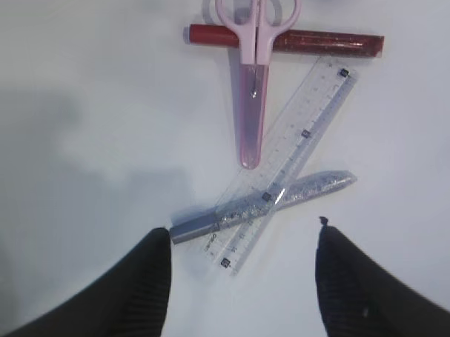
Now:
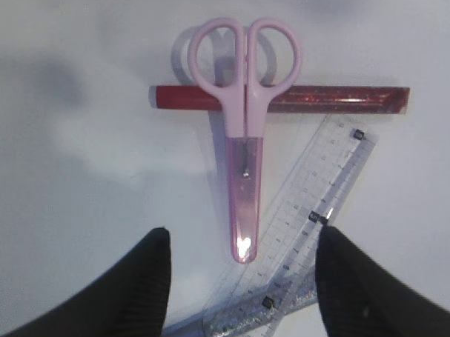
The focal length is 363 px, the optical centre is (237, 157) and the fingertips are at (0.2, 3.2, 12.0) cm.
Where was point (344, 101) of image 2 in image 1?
[332, 44]
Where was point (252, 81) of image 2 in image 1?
[262, 20]
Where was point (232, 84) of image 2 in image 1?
[247, 22]
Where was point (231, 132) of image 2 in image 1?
[244, 60]
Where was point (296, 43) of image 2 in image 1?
out of view
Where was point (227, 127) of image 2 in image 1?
[241, 55]
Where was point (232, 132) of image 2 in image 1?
[245, 59]
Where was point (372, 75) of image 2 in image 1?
[355, 25]
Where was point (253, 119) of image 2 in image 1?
[262, 50]
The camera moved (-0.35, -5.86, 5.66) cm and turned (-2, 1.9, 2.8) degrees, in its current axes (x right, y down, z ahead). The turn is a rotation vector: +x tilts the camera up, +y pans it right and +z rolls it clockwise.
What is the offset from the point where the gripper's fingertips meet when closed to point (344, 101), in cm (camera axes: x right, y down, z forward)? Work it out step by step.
In image 1: (332, 44)
Lens distortion: small
With the camera's turn undone = (332, 44) rotated by (2, -1.9, -2.8) degrees = (314, 27)
Parallax in y = 27 - 101 = -74 px
Pixels from centre = 27 - 157 = -130 px
Depth = (focal length × move down - pixels from centre × move ahead) / parallax = (363 × (-5.86) - (-130) × 5.66) / (-74) = (-2127.18 - (-735.8)) / (-74) = -1391.38 / (-74) = 18.8 cm
Right of the camera = (x - centre x) × depth / focal length = (344 - 237) × 18.8 / 363 = 5.5 cm
Down from the camera = (y - centre y) × depth / focal length = (101 - 157) × 18.8 / 363 = -2.9 cm
Offset = (right, down, depth) - fingertips = (5.5, -2.9, 18.8) - (0.2, 3.2, 12.0) = (5.3, -6.1, 6.8) cm
Would the fingertips close on that exact spot? no
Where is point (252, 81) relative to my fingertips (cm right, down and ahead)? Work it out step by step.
In image 1: (262, 20)
Lens distortion: small
With the camera's turn undone = (262, 20) rotated by (2, -1.9, -2.8) degrees = (243, 5)
Parallax in y = 5 - 81 = -76 px
Pixels from centre = 5 - 157 = -152 px
Depth = (focal length × move down - pixels from centre × move ahead) / parallax = (363 × (-5.86) - (-152) × 5.66) / (-76) = (-2127.18 - (-860.32)) / (-76) = -1266.86 / (-76) = 16.7 cm
Right of the camera = (x - centre x) × depth / focal length = (252 - 237) × 16.7 / 363 = 0.7 cm
Down from the camera = (y - centre y) × depth / focal length = (81 - 157) × 16.7 / 363 = -3.5 cm
Offset = (right, down, depth) - fingertips = (0.7, -3.5, 16.7) - (0.2, 3.2, 12.0) = (0.5, -6.7, 4.7) cm
Would the fingertips close on that exact spot? no
